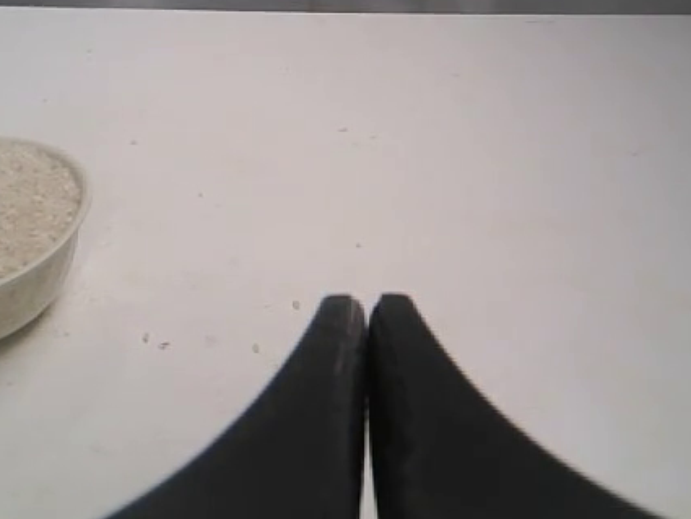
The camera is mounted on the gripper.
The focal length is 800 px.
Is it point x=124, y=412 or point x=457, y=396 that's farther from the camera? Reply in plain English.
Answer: It would be point x=124, y=412.
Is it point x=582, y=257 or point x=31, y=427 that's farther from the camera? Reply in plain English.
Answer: It would be point x=582, y=257.
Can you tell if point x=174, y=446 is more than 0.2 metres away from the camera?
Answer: Yes.
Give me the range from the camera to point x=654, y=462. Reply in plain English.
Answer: 0.327 metres from the camera.
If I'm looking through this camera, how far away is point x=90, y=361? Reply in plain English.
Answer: Depth: 0.362 metres.
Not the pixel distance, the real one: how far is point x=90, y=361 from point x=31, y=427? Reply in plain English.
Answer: Close to 0.037 metres.
